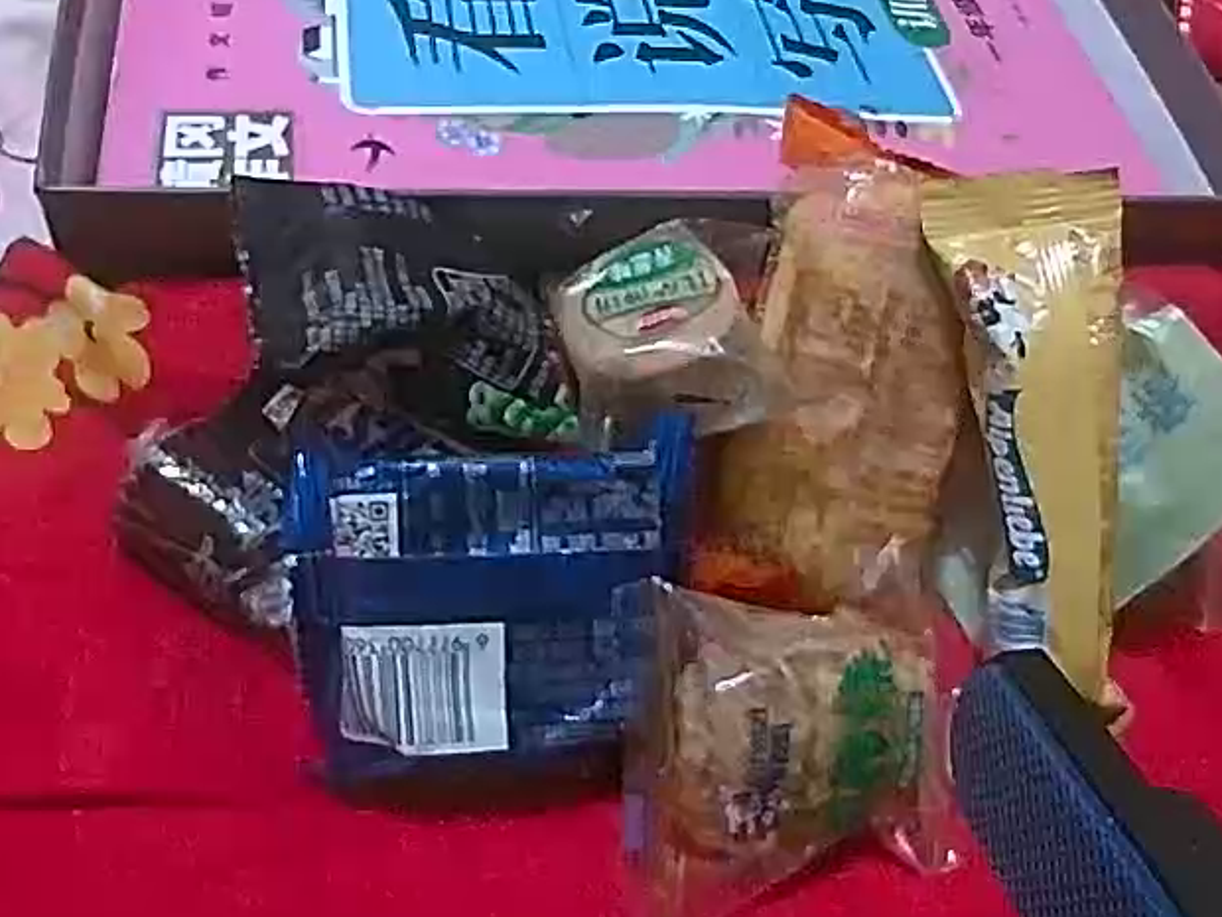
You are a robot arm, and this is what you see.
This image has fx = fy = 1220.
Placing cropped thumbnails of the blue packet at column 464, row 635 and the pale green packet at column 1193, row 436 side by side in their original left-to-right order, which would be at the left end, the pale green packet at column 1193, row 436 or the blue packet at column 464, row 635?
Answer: The blue packet
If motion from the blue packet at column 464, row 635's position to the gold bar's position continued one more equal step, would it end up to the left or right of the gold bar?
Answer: Right
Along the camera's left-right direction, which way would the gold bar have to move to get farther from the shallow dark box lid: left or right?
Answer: Right
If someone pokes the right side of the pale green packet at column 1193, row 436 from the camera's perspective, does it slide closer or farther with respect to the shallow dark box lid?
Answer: Closer
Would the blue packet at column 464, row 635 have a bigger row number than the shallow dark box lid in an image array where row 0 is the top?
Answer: Yes
